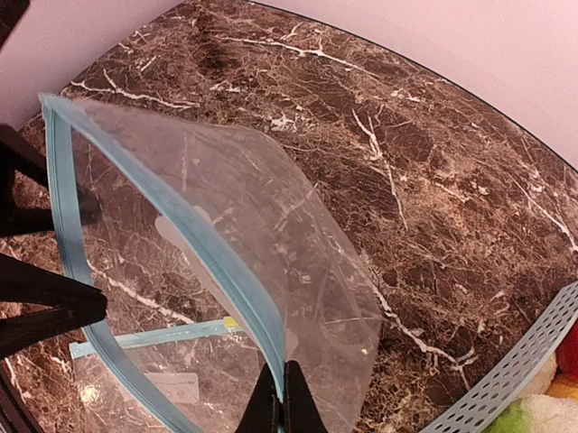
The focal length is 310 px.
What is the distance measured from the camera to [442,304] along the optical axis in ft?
0.884

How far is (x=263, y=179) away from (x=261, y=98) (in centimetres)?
14.2

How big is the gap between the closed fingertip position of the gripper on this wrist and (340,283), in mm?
180

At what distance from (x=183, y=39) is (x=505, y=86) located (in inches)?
21.29

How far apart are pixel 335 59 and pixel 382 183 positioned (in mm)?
225

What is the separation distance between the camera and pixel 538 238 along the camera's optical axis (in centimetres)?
29.4

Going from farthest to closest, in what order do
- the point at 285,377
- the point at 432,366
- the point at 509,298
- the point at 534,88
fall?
1. the point at 534,88
2. the point at 509,298
3. the point at 432,366
4. the point at 285,377

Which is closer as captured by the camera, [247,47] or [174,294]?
[174,294]

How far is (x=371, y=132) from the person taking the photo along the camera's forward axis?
35.9 centimetres

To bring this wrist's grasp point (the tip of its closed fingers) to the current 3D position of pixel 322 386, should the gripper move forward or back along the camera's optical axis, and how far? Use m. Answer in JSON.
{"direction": "forward", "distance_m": 0.129}

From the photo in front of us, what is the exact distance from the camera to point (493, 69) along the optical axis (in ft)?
1.194

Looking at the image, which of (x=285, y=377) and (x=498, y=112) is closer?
(x=285, y=377)

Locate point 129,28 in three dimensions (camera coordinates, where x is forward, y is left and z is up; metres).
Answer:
(0.495, 0.305, 0.382)

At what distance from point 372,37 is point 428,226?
36.3 centimetres

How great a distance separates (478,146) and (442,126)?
0.056 meters

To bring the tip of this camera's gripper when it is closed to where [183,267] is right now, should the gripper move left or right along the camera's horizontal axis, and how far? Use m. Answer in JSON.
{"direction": "left", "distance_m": 0.095}

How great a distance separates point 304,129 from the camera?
0.361 meters

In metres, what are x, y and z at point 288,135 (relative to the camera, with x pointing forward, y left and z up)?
(0.357, -0.009, 0.096)

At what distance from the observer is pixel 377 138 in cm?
35.5

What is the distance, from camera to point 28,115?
42.6 centimetres

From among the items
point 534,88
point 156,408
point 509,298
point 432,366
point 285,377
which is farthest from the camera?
point 534,88

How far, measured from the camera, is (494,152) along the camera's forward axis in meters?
0.347

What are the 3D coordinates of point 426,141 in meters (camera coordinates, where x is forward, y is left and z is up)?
(0.353, -0.184, 0.096)

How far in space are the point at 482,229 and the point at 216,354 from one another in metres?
0.311

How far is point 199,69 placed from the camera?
418mm

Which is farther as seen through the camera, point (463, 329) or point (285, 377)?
point (463, 329)

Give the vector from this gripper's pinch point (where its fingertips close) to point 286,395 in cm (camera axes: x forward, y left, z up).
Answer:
(-2.1, -0.1, 0.5)
